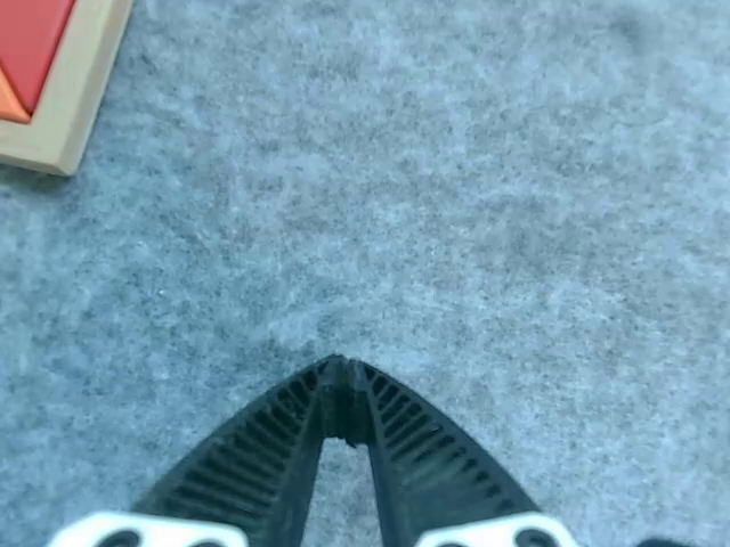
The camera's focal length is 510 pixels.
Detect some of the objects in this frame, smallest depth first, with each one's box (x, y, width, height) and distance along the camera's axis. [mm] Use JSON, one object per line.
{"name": "orange puzzle block", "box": [0, 0, 132, 175], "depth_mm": 138}
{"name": "red puzzle block", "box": [0, 0, 75, 113], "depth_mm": 138}

